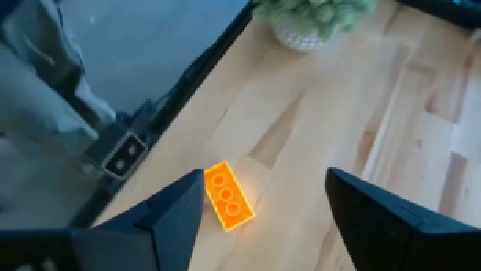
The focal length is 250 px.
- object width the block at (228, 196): 0.033 meters
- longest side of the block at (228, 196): 0.064 meters
